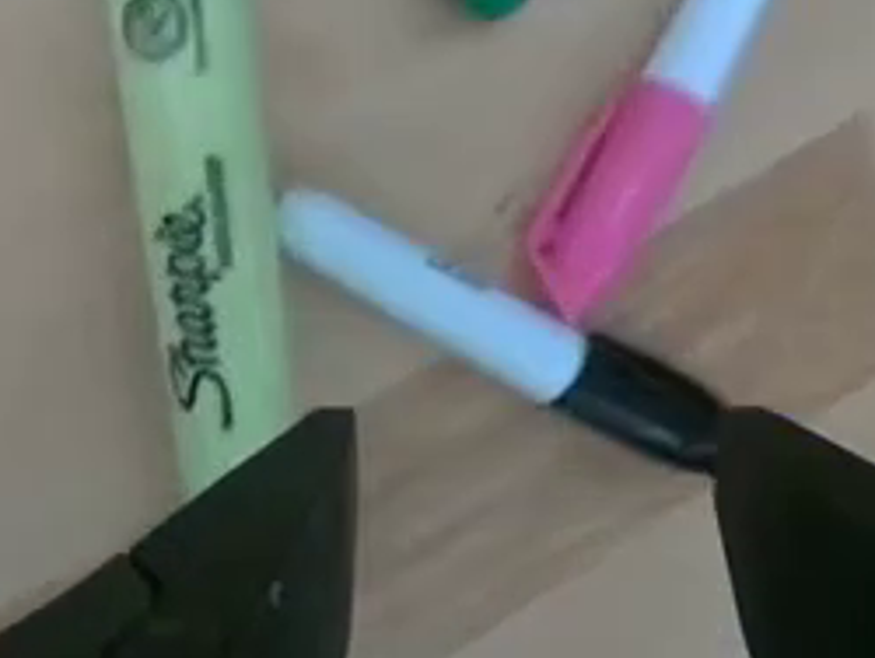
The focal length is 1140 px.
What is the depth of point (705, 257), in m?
0.19
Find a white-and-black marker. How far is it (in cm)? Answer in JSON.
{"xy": [491, 330], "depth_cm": 16.5}
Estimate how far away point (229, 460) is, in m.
0.15
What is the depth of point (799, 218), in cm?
19.3
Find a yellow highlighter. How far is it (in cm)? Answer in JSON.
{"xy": [180, 229], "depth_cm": 14.0}
